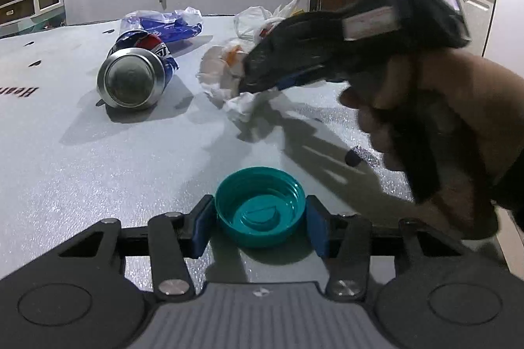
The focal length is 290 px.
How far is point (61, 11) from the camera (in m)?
1.074
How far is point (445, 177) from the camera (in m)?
0.126
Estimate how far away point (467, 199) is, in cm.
11.7
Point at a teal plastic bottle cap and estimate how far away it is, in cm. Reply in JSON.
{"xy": [259, 207], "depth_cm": 14.9}
